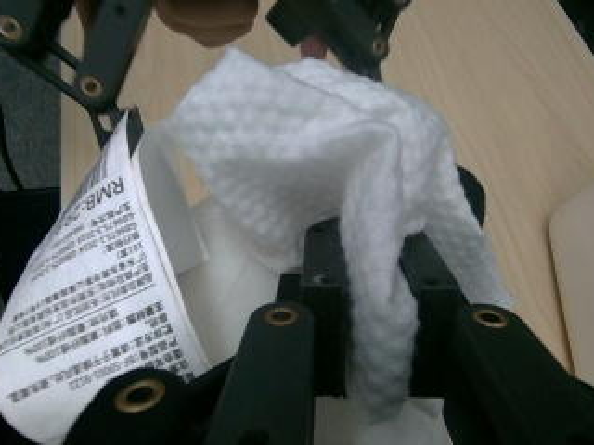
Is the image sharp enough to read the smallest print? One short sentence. No, the image is soft and the smallest print is hard to make out.
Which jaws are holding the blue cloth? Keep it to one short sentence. The cloth is white, not blue, and it's at the black jaws near the bottom centre.
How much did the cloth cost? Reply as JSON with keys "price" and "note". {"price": null, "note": "can't tell the cloth's price from the photo"}
What's the range from the camera to the white woven cloth at 336,175? Reply in plain English. Roughly 3.4in.
how far between the printed label at 103,297 and pixel 329,373
Reply in plain English. ~2.9in
